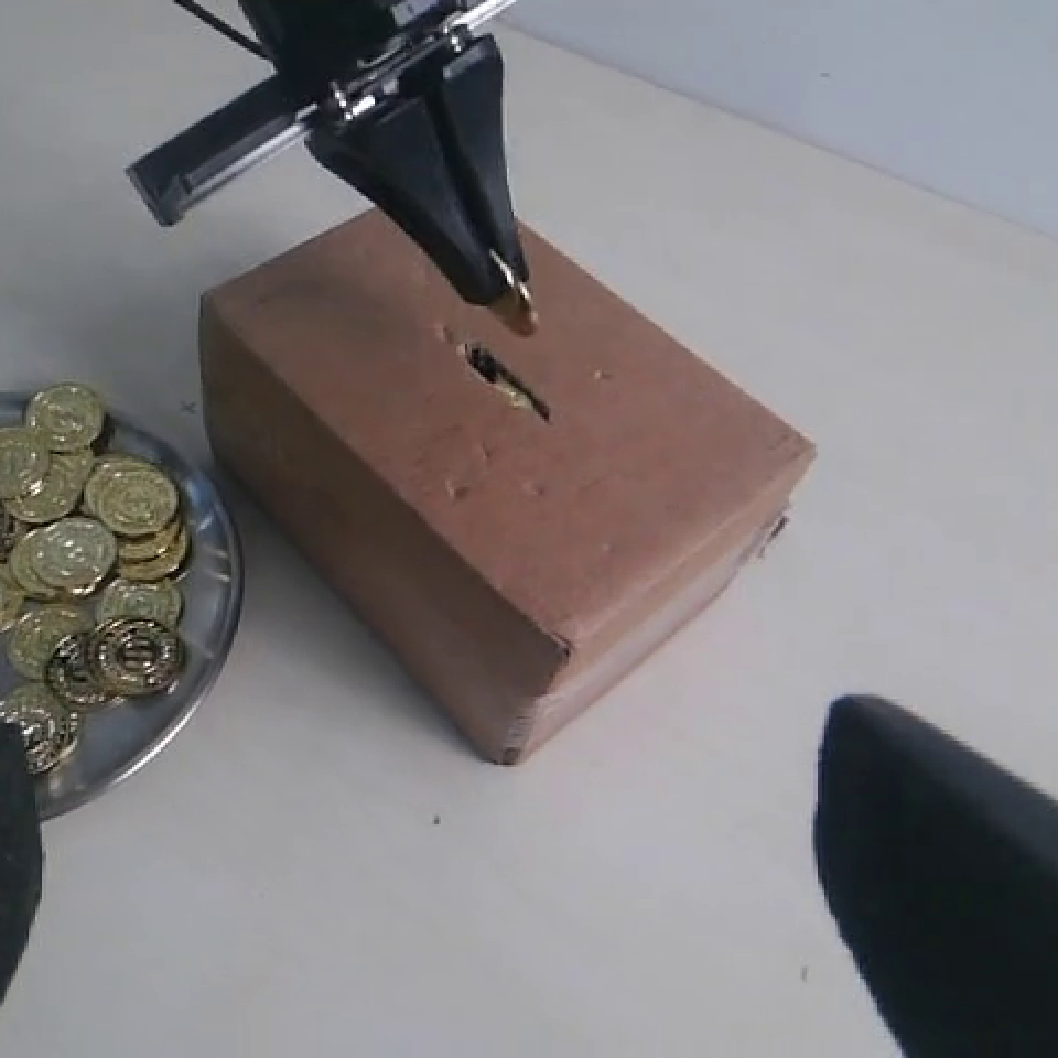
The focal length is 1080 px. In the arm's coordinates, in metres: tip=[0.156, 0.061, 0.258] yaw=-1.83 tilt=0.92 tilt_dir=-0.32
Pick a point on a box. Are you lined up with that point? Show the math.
Box: pixel (527, 505)
Going straight down, the gripper lands at: (326, 1043)
Gap right in the image: about 0.057 m
Gap up in the image: about 0.153 m
Image right, in the arm's axes = (cos(yaw), sin(yaw)) = (cos(-1.83), sin(-1.83)) = (-0.256, -0.967)
Image up, in the arm's axes = (-sin(yaw), cos(yaw)) = (0.967, -0.256)
Move = gap right * image right + gap up * image up = 0.057 * (-0.256, -0.967) + 0.153 * (0.967, -0.256) = (0.133, -0.094) m
New position = tip + move = (0.156, 0.061) + (0.133, -0.094) = (0.289, -0.033) m
Length of the move = sqrt(0.133^2 + (-0.094)^2) = 0.163 m
Lined up (within 0.02 m)? 0.163 >= 0.02, so no
